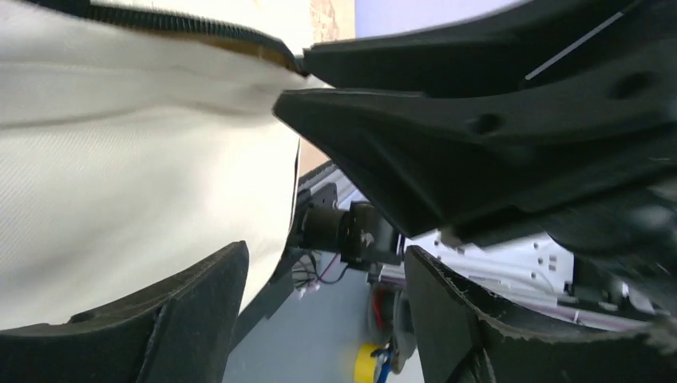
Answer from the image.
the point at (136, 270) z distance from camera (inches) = 7
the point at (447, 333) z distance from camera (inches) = 4
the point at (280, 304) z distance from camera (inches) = 18
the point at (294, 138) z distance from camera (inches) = 12
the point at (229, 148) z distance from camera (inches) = 9
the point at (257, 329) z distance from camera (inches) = 16
